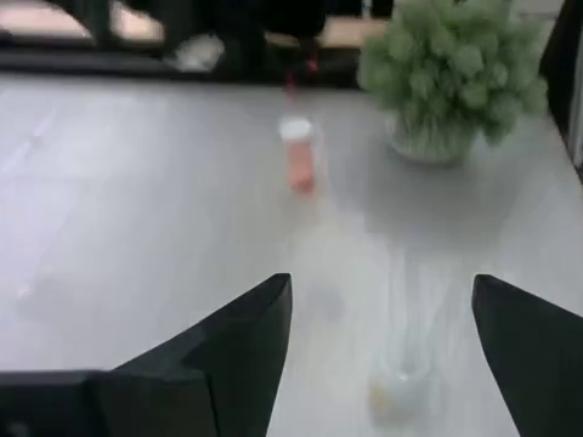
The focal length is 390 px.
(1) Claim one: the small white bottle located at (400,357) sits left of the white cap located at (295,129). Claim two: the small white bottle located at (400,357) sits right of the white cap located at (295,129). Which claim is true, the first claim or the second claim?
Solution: the second claim
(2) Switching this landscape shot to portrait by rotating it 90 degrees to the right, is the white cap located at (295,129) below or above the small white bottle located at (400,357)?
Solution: above
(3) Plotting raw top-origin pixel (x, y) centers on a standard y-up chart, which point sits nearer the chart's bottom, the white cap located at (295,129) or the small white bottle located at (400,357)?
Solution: the white cap
